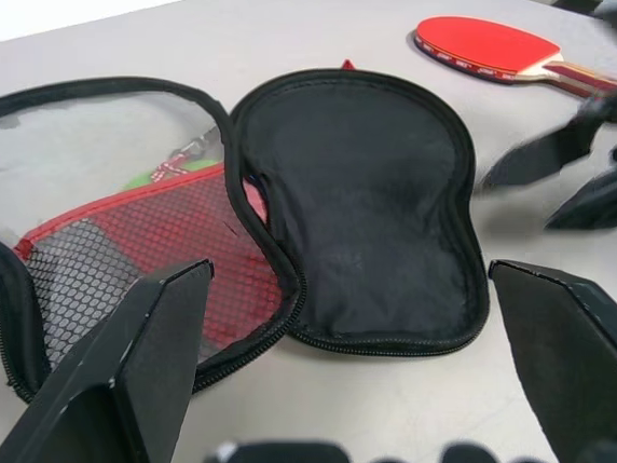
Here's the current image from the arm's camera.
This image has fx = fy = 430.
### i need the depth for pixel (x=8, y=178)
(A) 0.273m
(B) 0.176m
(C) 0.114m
(A)

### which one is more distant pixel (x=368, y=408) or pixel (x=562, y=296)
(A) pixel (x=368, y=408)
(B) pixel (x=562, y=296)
(A)

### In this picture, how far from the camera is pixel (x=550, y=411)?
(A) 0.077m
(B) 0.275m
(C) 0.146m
(A)

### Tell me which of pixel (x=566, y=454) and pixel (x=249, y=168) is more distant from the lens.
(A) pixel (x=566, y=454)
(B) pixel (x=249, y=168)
(B)

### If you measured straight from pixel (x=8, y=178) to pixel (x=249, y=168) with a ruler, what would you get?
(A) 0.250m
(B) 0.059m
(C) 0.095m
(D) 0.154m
(D)

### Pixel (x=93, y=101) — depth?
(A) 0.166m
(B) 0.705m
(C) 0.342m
(C)

